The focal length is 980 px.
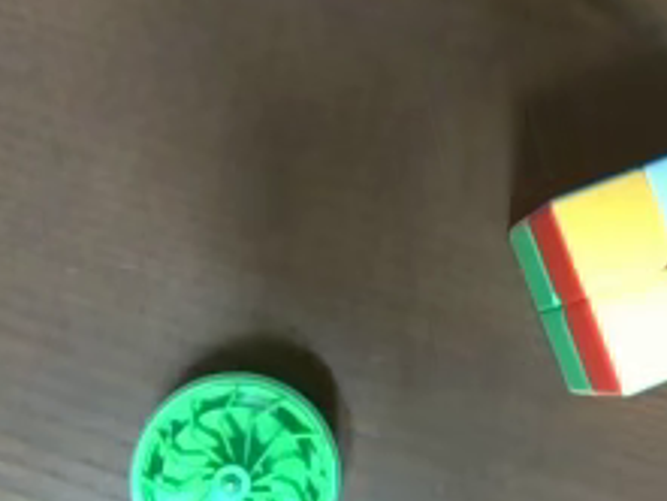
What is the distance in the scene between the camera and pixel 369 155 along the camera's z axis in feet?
0.92

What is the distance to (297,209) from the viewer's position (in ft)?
0.91

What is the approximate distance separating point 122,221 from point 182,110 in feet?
0.12

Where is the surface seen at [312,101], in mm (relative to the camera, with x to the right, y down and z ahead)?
(-5, -41, 280)

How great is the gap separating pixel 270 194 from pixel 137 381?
62 millimetres

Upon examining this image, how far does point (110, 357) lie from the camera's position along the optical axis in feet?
0.89

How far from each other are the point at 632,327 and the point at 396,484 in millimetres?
83

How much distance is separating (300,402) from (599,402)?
0.09 metres

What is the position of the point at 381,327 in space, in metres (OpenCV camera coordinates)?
(0.014, 0.022, 0.273)

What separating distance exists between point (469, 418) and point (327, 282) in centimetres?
5.5

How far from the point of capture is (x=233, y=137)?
0.915ft

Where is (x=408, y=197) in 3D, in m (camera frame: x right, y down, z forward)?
(0.022, -0.014, 0.278)

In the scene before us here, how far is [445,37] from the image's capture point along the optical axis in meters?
0.28

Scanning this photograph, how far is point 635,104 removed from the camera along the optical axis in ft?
0.93

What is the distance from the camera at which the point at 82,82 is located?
0.28 metres

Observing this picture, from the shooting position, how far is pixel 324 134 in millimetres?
279

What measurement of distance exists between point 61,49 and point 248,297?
8.4 cm

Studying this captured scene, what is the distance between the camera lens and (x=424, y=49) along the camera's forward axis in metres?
0.28
